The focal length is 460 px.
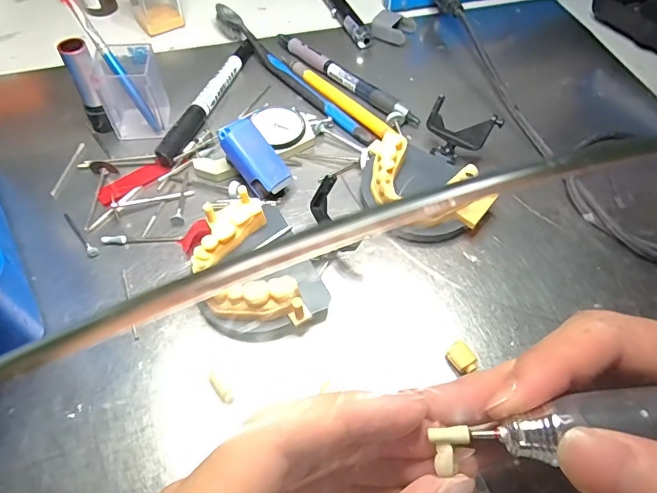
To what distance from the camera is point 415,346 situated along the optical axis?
227mm

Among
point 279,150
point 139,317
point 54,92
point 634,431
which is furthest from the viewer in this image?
point 54,92

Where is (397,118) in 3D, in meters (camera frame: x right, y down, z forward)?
(0.046, -0.085, 0.311)

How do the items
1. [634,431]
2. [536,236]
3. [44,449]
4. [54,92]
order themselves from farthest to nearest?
[54,92], [536,236], [44,449], [634,431]

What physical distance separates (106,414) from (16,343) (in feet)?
0.172

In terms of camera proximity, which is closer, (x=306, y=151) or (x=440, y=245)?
(x=440, y=245)

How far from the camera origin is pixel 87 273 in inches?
9.83

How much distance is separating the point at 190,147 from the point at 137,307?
0.372 ft

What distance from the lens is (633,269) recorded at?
0.817ft

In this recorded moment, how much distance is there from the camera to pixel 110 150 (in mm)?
305

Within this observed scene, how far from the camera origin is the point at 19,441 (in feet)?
0.656

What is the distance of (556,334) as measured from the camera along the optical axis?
0.469 ft

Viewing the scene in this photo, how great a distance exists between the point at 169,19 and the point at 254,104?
127 millimetres

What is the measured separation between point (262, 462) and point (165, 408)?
10.6cm

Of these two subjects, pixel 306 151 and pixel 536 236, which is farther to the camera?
pixel 306 151

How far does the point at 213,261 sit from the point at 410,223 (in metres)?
0.109

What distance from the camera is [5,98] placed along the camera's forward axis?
33.8 centimetres

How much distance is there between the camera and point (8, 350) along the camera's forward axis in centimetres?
21.0

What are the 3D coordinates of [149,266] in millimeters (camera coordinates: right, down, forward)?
(-98, 11, 253)

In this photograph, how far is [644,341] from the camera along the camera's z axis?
0.140 m

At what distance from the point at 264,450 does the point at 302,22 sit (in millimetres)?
366

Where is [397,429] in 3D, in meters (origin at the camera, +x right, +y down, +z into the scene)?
(0.019, 0.051, 0.131)

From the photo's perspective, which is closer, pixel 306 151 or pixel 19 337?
pixel 19 337
